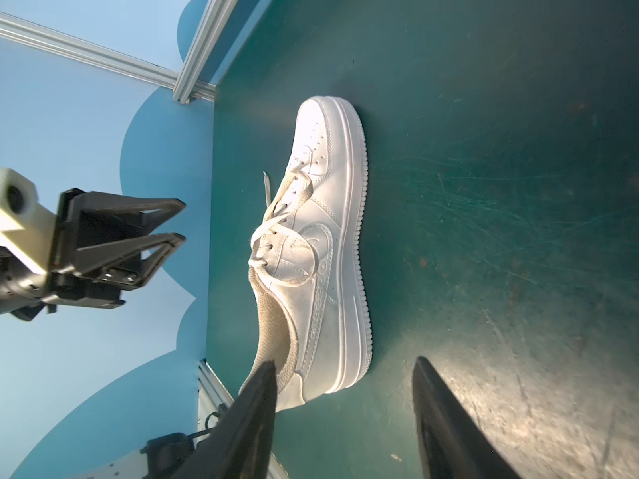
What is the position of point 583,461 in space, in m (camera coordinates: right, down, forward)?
(0.140, 0.110, 0.142)

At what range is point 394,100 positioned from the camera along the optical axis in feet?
0.79

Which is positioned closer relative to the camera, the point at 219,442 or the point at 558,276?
the point at 219,442

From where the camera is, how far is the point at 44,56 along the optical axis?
2.003 ft

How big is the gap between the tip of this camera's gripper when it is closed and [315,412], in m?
0.29

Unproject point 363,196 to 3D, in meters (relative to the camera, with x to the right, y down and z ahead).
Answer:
(0.045, -0.042, 0.267)

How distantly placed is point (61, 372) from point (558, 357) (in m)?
0.89

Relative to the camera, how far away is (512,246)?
165 millimetres

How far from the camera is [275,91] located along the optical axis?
0.44 metres

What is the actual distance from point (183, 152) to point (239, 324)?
0.49 m

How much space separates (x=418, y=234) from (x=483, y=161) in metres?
0.07

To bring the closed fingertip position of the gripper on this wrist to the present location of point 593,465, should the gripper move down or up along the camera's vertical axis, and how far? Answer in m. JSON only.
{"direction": "down", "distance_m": 0.067}

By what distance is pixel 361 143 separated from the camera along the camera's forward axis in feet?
0.86

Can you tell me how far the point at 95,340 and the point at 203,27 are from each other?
68.9 cm

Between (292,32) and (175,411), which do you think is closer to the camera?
(292,32)

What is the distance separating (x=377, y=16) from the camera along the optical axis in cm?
25.8

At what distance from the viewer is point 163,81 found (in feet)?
2.38

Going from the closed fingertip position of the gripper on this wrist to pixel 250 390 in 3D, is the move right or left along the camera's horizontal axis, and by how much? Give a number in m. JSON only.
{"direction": "left", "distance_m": 0.026}

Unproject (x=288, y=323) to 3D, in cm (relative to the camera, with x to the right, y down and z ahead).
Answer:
(-2.7, 6.8, 24.7)

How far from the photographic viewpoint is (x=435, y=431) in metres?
0.07

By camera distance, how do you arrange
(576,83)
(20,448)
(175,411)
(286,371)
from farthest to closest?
1. (175,411)
2. (20,448)
3. (286,371)
4. (576,83)

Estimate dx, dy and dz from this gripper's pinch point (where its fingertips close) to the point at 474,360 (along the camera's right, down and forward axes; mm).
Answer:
(103, 35, 89)

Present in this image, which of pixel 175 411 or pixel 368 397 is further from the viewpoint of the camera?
pixel 175 411

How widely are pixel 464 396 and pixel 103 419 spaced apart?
0.84 meters

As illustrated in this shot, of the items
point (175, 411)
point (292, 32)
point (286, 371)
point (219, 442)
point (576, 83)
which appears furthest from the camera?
point (175, 411)

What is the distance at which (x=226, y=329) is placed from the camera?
2.074 feet

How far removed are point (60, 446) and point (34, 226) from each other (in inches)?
27.14
